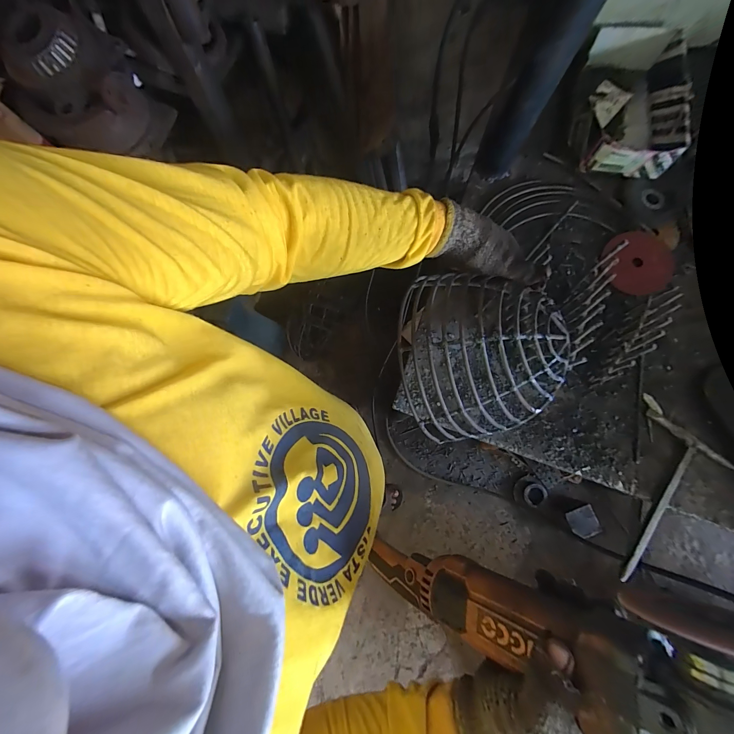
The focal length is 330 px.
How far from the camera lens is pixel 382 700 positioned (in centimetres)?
30.1

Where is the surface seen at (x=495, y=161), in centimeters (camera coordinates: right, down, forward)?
(20.4, -32.7, 51.7)

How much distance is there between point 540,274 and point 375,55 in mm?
730

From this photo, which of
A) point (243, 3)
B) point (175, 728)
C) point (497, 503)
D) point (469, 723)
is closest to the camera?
point (175, 728)

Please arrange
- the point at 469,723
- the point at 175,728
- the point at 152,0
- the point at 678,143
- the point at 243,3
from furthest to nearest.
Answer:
the point at 243,3
the point at 152,0
the point at 678,143
the point at 469,723
the point at 175,728

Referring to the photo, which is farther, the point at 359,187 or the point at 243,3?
the point at 243,3

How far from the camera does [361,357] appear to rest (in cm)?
136.8

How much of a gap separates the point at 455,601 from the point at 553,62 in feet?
1.89

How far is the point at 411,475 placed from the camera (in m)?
1.29

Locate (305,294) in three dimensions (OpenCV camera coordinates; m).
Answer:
(-0.250, -0.291, 1.315)

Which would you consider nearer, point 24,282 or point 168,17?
point 24,282

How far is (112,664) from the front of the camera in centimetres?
12.4

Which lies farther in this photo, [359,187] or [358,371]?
[358,371]

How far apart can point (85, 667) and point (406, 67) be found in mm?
1227

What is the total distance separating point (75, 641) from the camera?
0.12 m

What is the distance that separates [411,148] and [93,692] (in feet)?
4.40

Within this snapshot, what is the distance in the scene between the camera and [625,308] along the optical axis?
48.9 cm

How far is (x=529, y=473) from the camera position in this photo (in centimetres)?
123.8

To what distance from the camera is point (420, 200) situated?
35.3 centimetres

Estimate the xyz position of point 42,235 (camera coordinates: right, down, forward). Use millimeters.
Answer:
(-145, -59, 146)

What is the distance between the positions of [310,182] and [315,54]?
2.581ft

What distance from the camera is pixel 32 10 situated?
547 mm

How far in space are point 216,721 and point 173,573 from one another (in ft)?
0.24
